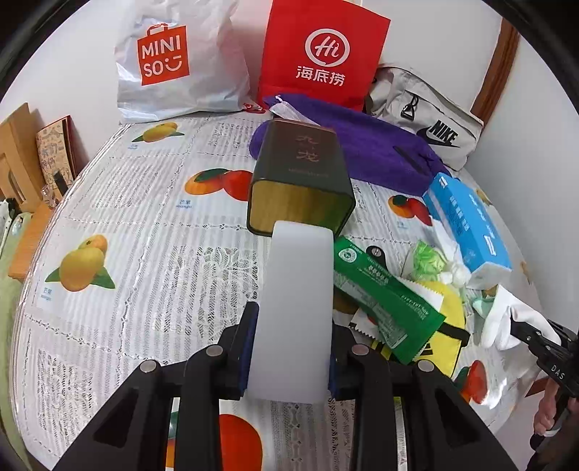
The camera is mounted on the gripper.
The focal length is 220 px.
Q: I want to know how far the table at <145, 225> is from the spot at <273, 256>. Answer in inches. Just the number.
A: 5.7
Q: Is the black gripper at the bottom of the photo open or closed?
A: The gripper is closed around a white object.
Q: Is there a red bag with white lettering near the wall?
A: Yes, a red bag with white lettering stands at the back of the table.
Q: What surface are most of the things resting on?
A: A table with a fruit-patterned cover
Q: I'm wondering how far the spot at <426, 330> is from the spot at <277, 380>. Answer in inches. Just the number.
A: 4.5
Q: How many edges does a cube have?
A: Twelve edges
